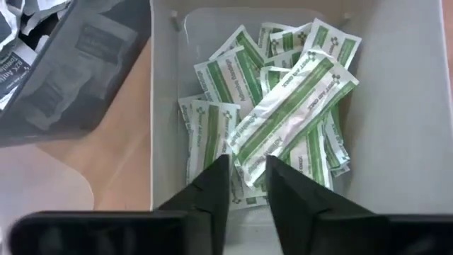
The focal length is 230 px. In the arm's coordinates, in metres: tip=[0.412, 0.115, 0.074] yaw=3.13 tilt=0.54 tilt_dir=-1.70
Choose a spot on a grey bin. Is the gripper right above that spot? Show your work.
Grey bin: at (396, 142)
Where the gripper would land: (242, 171)
Offset right in the image: about 0.081 m
Offset up in the image: about 0.015 m
Image right, in the arm's axes = (cos(yaw), sin(yaw)) = (cos(3.13), sin(3.13)) = (-1.000, 0.012)
Image up, in the arm's axes = (-sin(yaw), cos(yaw)) = (-0.012, -1.000)
Move = offset right * image right + offset up * image up = 0.081 * (-1.000, 0.012) + 0.015 * (-0.012, -1.000) = (-0.081, -0.014) m
Target = tip + move = (0.412, 0.115) + (-0.081, -0.014) = (0.331, 0.101) m
Length of the move = sqrt((-0.081)^2 + (-0.014)^2) = 0.082 m
Lined up (within 0.02 m)? 0.082 >= 0.02, so no
